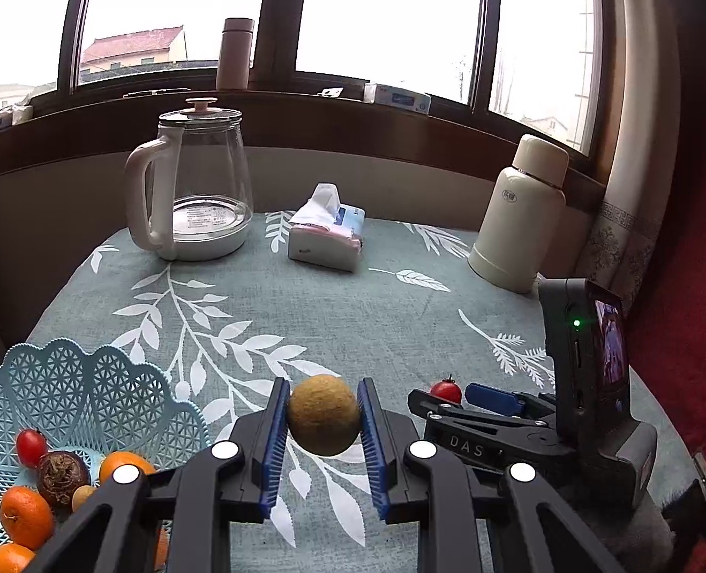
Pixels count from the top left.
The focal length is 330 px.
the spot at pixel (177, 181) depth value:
0.345 meters
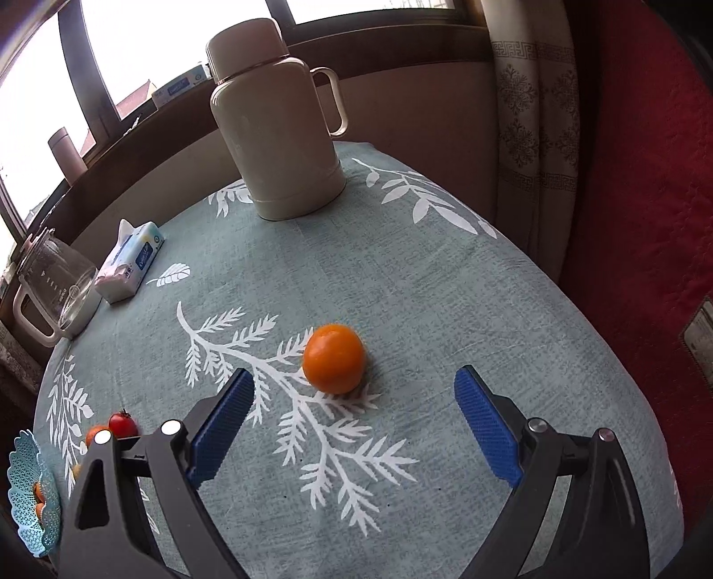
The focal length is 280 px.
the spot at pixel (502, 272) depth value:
0.181 meters
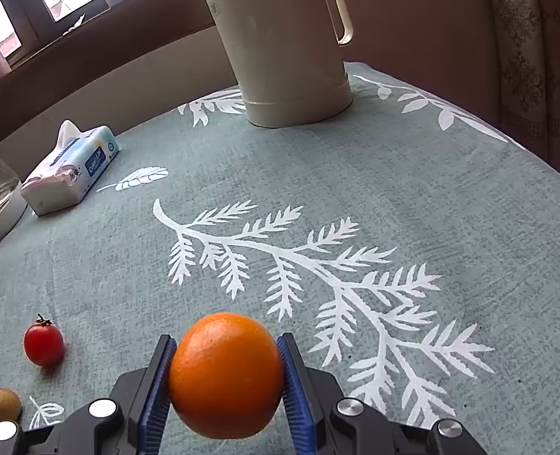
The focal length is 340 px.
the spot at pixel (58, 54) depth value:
0.478 meters
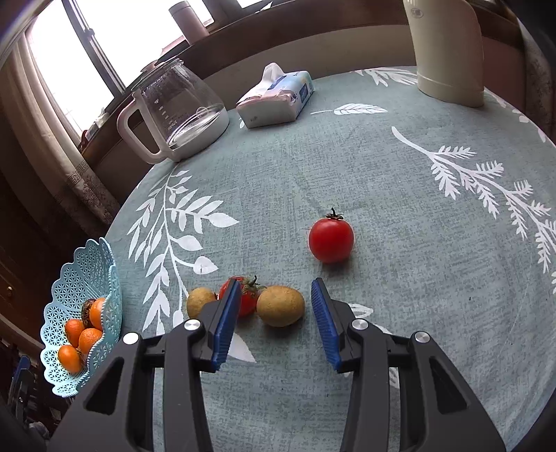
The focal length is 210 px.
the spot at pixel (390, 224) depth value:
0.136 meters
